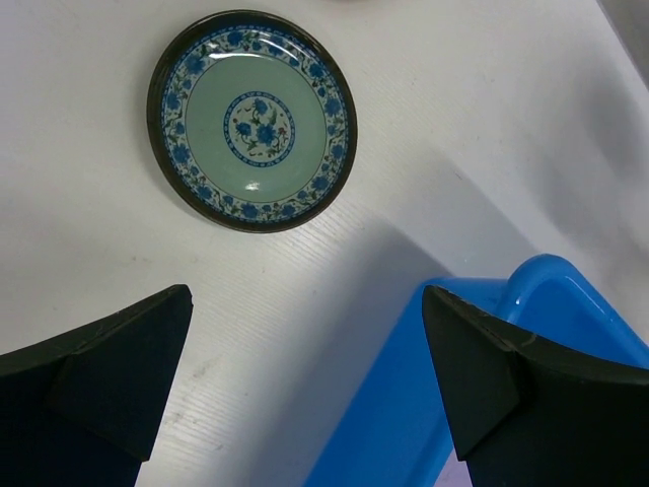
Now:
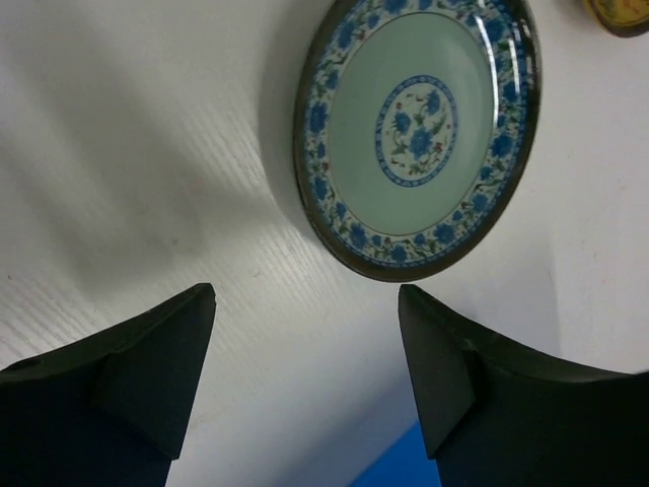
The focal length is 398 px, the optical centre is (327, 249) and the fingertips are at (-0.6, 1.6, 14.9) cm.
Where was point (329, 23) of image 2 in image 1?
[152, 104]
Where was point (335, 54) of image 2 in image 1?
[172, 114]
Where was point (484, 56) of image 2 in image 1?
[281, 60]
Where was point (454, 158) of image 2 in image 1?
[300, 132]
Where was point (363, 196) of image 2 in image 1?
[241, 184]
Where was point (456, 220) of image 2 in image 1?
[326, 170]
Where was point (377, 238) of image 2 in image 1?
[267, 207]
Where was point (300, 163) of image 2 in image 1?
[179, 184]
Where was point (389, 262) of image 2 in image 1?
[281, 218]
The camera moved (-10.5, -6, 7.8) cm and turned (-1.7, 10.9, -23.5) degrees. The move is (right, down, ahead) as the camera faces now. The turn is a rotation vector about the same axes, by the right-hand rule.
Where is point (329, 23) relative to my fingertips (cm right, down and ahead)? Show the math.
Match in image 1: (152, 104)
Lens distortion: small
With the camera's turn undone = (152, 104) rotated by (1.7, -10.9, 23.5) degrees = (138, -4)
Shift in x = 138 - 329 = -191 px
Pixels from centre = 138 - 327 = -189 px
Depth = (focal length * move right - pixels from centre * move ahead) / shift = (398 * (-10.5) - (-189) * 7.8) / (-191) = (-4179 - (-1474.2)) / (-191) = -2704.8 / (-191) = 14.2 cm
Right of the camera = (x - centre x) * depth / focal length = (329 - 327) * 14.2 / 398 = 0.1 cm
Down from the camera = (y - centre y) * depth / focal length = (23 - 249) * 14.2 / 398 = -8.1 cm
From the fingertips = (right, down, depth) - fingertips = (0.1, -8.1, 14.2) - (-0.6, 1.6, 14.9) = (0.7, -9.7, -0.7) cm
Between the fingers? no
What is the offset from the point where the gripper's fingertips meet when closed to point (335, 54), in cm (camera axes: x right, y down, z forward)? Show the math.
Match in image 1: (172, 114)
Lens distortion: small
With the camera's turn undone = (172, 114) rotated by (1.7, -10.9, 23.5) degrees = (155, 17)
Shift in x = 155 - 335 = -180 px
Pixels from centre = 155 - 327 = -172 px
Depth = (focal length * move right - pixels from centre * move ahead) / shift = (398 * (-10.5) - (-172) * 7.8) / (-180) = (-4179 - (-1341.6)) / (-180) = -2837.4 / (-180) = 15.8 cm
Right of the camera = (x - centre x) * depth / focal length = (335 - 327) * 15.8 / 398 = 0.3 cm
Down from the camera = (y - centre y) * depth / focal length = (54 - 249) * 15.8 / 398 = -7.7 cm
From the fingertips = (right, down, depth) - fingertips = (0.3, -7.7, 15.8) - (-0.6, 1.6, 14.9) = (0.9, -9.3, 0.9) cm
Between the fingers? no
